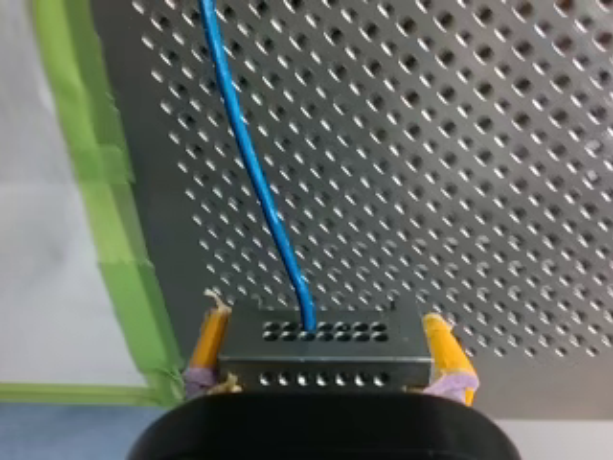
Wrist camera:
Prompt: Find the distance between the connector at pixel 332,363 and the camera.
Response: Measured from the camera, the connector at pixel 332,363 is 10.7 centimetres away.

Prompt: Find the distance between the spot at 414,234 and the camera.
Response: Measured from the camera, the spot at 414,234 is 37.6 centimetres away.

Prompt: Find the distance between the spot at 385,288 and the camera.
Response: Measured from the camera, the spot at 385,288 is 40.1 centimetres away.

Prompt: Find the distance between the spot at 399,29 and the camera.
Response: Measured from the camera, the spot at 399,29 is 31.8 centimetres away.

